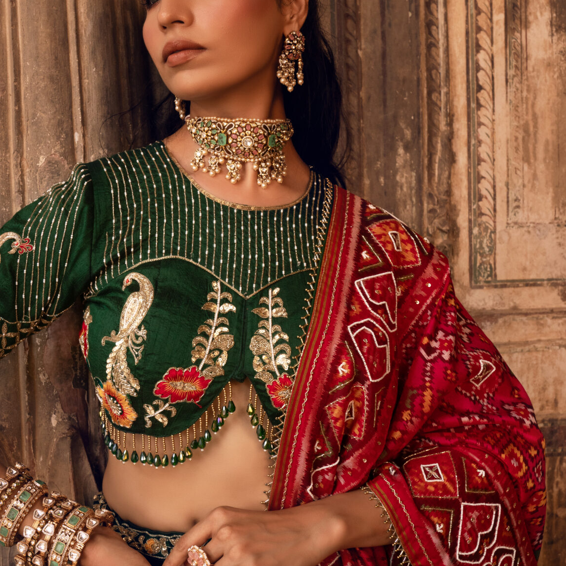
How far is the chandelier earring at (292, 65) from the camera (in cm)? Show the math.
Endpoints: (293, 31), (290, 92)
Actual size ≈ 6.3 cm
Apparent size = √((293 − 290)² + (92 − 31)²) = 61 px
Focal length ≈ 840 px
Depth = focal length × actual size / apparent size = 840 × 6.3 / 61 = 86.8 cm
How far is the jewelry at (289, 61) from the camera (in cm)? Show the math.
Endpoints: (292, 31), (290, 91)
Actual size ≈ 6.2 cm
Apparent size = √((292 − 290)² + (91 − 31)²) = 60 px
Depth = focal length × actual size / apparent size = 840 × 6.2 / 60 = 86.8 cm
